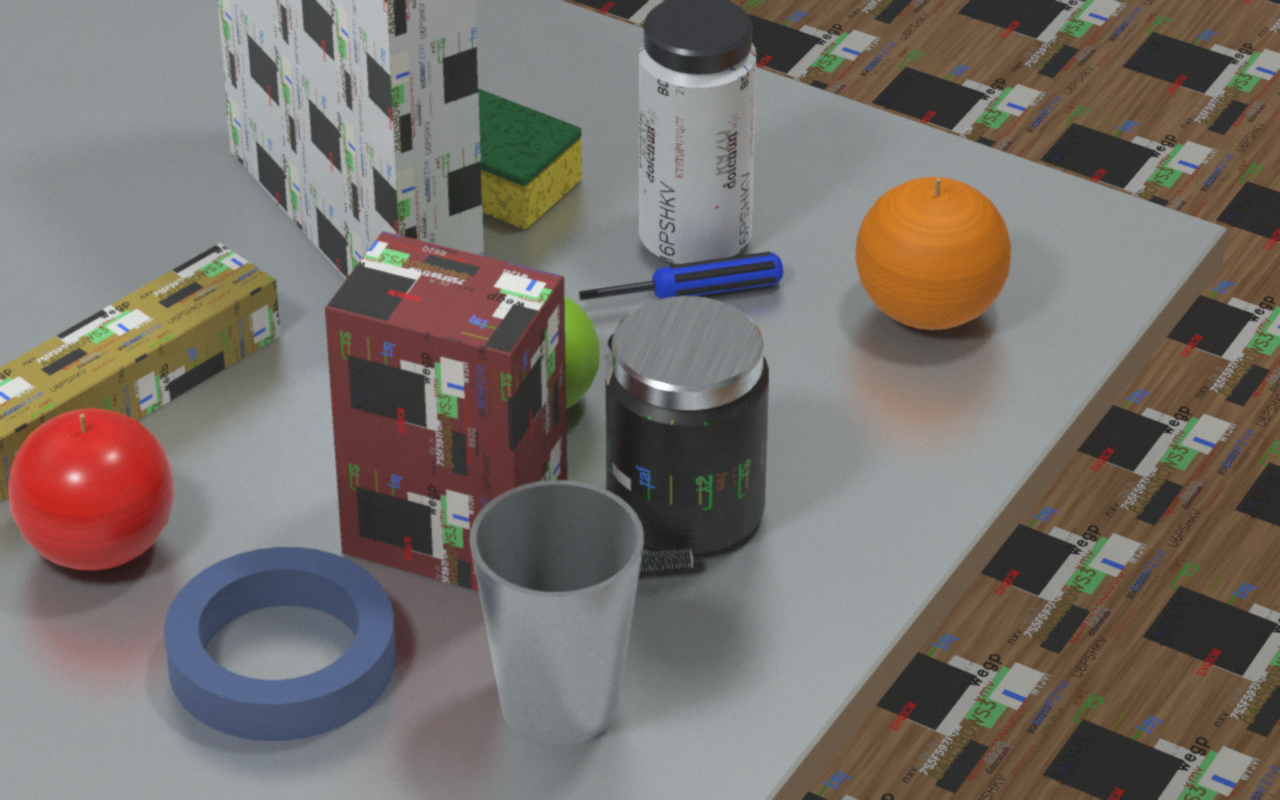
### Distance from camera: which is greater, the jar at x=696, y=130 or the cup?
The jar.

### Can you estimate how far the box at x=441, y=398 is from the jar at x=696, y=130, in feet? A rough figure will do.
1 foot.

### Camera-to-box at x=441, y=398 range, in feet? A rough figure will do.
6 feet.

### Let me know whether the cup exceeds 0.6 feet in width. Reply YES or NO.
NO.

